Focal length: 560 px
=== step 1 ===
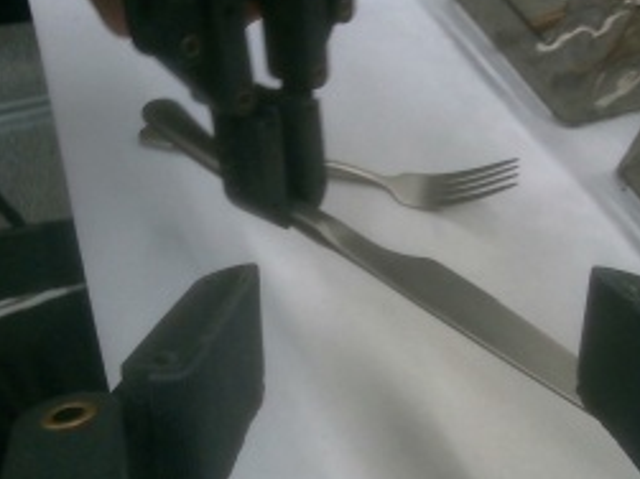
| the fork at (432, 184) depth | 28.1 cm |
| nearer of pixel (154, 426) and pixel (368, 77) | Pixel (154, 426) |
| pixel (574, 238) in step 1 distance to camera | 26.3 cm |
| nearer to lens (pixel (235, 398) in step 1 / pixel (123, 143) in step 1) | Pixel (235, 398) in step 1 |
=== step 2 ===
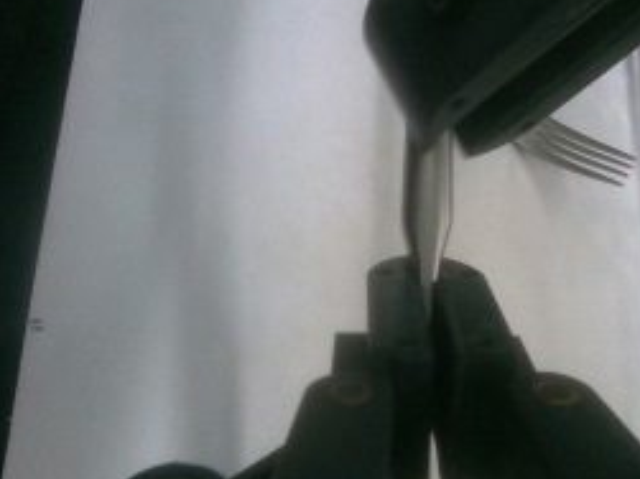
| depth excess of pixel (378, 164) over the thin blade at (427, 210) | 10.1 cm |
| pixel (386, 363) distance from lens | 7.5 cm |
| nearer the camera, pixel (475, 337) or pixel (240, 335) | Pixel (475, 337) |
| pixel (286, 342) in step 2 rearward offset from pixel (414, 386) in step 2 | 8.5 cm |
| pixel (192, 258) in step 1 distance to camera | 25.3 cm |
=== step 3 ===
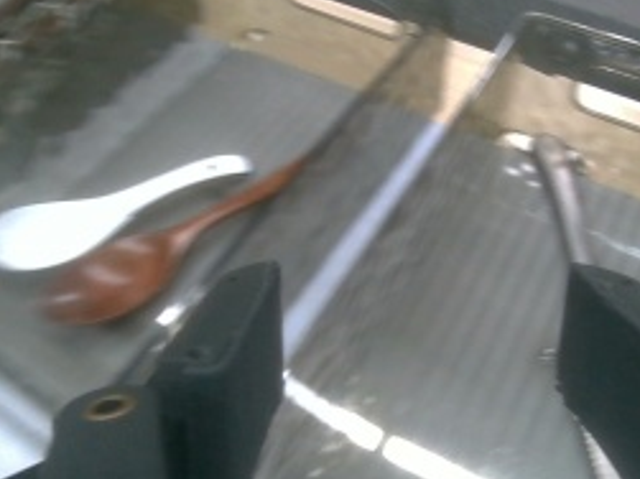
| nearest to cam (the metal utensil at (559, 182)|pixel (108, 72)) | The metal utensil at (559, 182) |
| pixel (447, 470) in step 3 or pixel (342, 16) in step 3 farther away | Pixel (342, 16) in step 3 |
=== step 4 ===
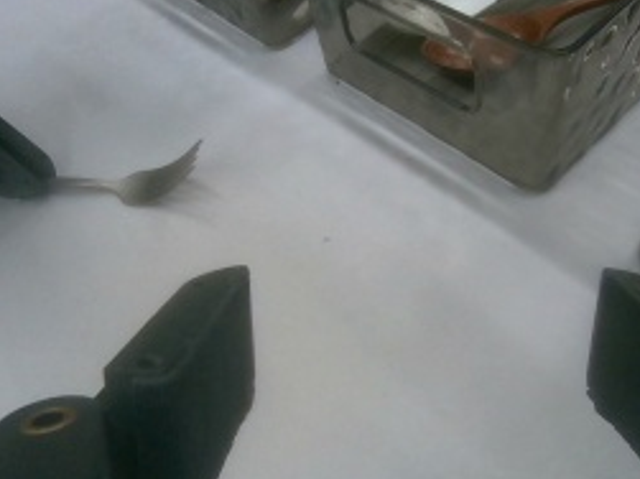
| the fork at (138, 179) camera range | 30.4 cm |
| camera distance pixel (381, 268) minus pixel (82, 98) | -11.9 cm |
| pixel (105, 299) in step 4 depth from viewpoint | 26.5 cm |
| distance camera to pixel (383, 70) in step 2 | 8.8 cm |
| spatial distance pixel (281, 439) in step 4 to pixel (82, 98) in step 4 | 25.7 cm |
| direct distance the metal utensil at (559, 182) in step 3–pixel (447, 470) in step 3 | 16.4 cm |
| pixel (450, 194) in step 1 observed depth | 27.7 cm |
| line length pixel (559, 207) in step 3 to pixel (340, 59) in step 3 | 16.7 cm |
